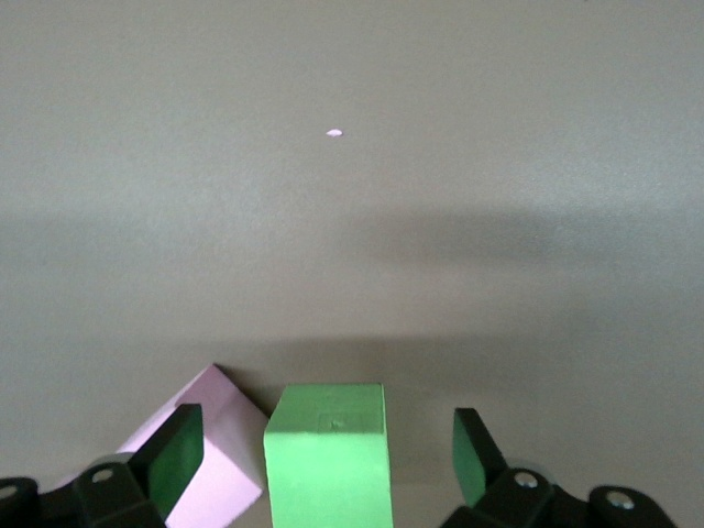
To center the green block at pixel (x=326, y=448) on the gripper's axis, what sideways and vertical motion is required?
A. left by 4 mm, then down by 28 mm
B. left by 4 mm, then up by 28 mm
A
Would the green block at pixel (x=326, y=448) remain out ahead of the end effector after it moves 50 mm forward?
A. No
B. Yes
A
